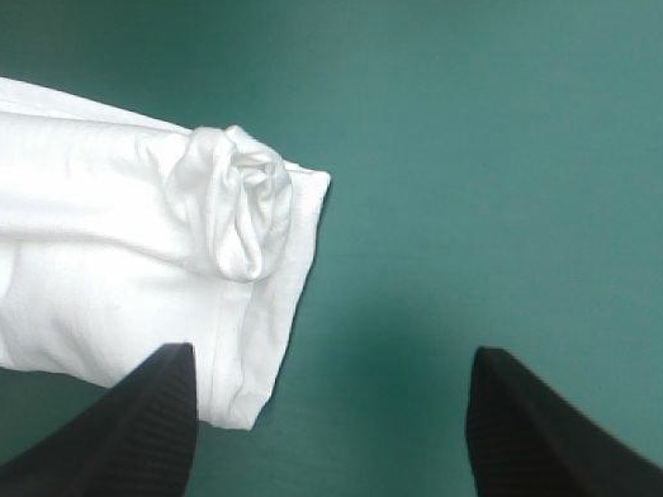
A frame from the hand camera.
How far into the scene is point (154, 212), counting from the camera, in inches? About 11.5in.
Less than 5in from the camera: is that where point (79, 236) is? no
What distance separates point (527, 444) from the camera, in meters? It's 0.093m away.
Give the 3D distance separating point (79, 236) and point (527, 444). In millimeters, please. Around 247mm, point to point.
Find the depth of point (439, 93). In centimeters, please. I'd say 28.9cm.
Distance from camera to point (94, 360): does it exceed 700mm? no
